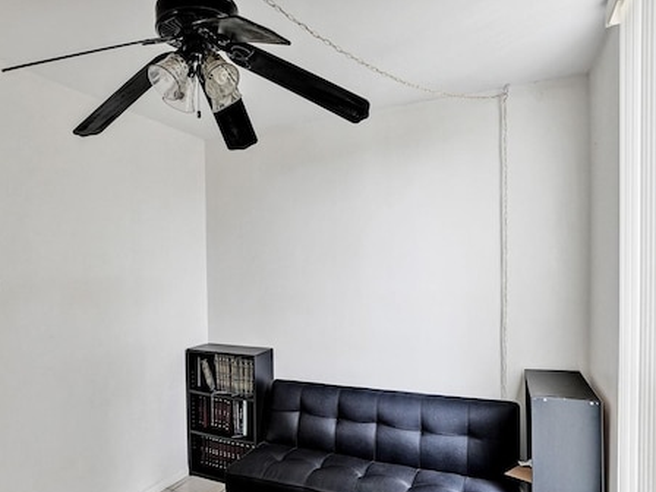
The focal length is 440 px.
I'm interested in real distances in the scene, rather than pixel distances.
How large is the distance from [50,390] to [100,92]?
1.73 meters

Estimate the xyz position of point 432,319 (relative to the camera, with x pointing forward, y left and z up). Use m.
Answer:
(2.87, -0.65, -0.48)

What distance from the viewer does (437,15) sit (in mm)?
1957

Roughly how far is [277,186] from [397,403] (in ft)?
5.77

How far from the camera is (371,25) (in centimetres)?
200

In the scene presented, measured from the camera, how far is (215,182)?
3.56m

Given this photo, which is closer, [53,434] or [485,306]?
[53,434]

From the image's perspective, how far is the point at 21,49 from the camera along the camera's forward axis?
6.45 ft

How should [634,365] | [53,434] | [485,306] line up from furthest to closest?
[485,306] > [53,434] > [634,365]

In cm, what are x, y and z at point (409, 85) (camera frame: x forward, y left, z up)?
(269, -45, 91)

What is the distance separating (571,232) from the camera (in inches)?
103

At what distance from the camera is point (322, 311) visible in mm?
3156

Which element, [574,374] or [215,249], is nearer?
[574,374]

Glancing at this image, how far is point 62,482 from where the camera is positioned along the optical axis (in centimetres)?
223

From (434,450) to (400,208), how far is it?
151 cm

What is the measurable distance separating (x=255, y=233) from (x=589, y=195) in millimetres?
2138

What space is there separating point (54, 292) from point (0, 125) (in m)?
0.89

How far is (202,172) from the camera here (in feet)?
11.8

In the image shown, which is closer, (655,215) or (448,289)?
(655,215)

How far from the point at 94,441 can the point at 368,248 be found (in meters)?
2.13

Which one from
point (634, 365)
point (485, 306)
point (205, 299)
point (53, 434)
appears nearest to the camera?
point (634, 365)

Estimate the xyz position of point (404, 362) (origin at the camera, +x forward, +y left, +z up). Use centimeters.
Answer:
(290, -49, -77)

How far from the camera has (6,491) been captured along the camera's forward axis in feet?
6.35
